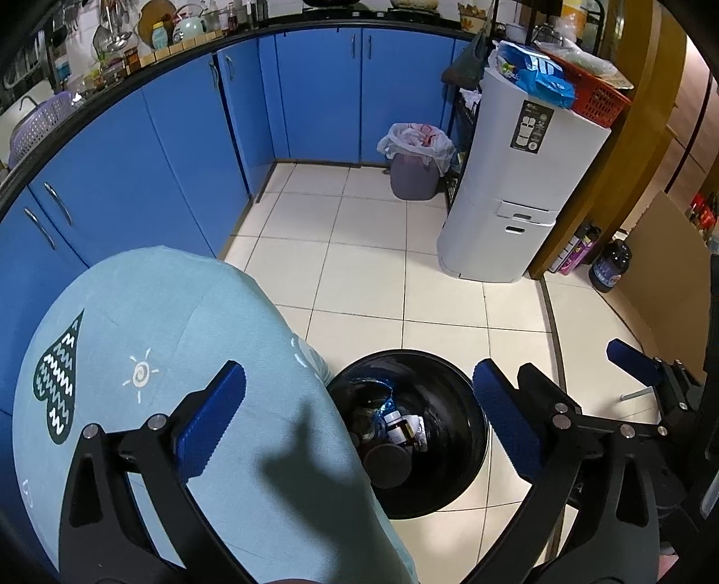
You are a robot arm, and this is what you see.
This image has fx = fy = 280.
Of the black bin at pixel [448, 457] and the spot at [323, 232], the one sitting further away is the spot at [323, 232].
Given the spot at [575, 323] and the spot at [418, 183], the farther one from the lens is the spot at [418, 183].
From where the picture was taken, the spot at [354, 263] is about 1017 mm away.
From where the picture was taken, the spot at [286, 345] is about 205 mm away.
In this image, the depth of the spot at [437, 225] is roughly 1144 mm.
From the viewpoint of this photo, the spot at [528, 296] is 948 mm away.
